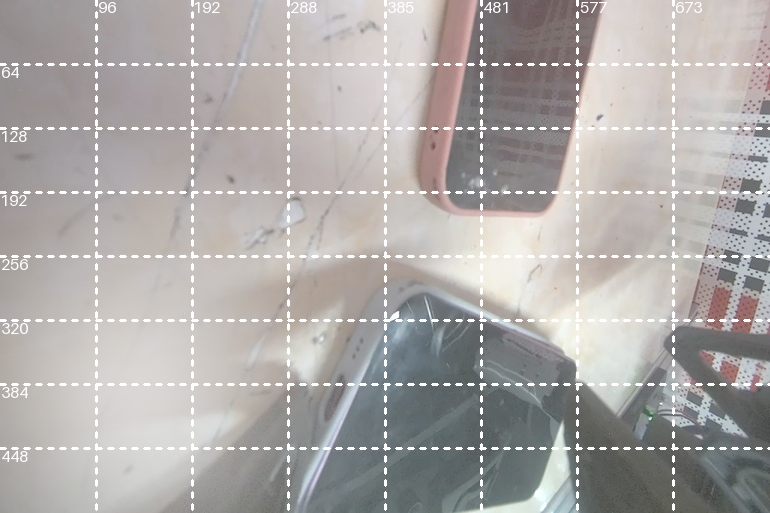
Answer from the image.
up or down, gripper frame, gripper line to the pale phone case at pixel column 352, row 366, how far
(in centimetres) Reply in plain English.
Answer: Measured in the wrist cam image, the pale phone case at pixel column 352, row 366's vertical distance from the end effector's aim line is 0.7 centimeters up.
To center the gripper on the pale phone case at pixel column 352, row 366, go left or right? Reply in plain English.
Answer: Relative to my fingers, the pale phone case at pixel column 352, row 366 is on my left.
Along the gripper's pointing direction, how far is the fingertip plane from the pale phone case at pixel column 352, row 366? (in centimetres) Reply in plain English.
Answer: Along the tool axis, the pale phone case at pixel column 352, row 366 sits beyond the tool tip by 0.7 centimeters.
